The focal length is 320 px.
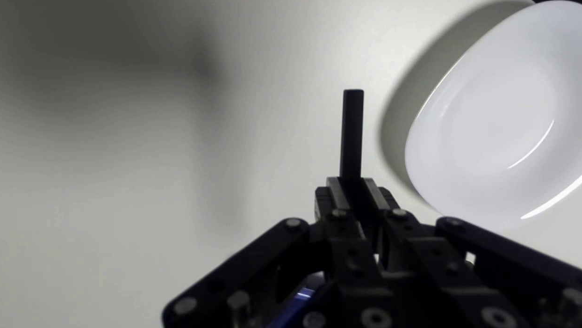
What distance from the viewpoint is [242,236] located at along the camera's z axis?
37.4 centimetres

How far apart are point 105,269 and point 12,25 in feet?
0.870

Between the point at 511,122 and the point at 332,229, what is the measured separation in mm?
325

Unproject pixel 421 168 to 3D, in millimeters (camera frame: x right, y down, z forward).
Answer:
(137, 5, 336)

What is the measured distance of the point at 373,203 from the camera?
0.452ft

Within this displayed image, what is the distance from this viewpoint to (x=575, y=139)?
1.125 ft

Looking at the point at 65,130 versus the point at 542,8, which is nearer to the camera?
the point at 542,8

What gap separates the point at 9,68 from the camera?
11.01 inches

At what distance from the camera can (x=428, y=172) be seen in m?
0.342

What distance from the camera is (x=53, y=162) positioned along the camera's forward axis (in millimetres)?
318

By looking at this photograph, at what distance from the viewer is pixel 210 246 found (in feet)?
1.234

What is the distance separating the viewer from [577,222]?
40.6 centimetres

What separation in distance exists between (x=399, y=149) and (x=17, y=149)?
0.385 m

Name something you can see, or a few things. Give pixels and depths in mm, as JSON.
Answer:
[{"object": "knife", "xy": [351, 133], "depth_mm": 164}]

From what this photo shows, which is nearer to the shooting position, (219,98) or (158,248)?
(219,98)

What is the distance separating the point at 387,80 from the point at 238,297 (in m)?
0.276

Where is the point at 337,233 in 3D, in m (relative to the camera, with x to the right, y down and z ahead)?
(0.016, 0.024, 0.111)

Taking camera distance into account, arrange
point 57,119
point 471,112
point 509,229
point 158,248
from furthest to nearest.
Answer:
1. point 509,229
2. point 158,248
3. point 471,112
4. point 57,119
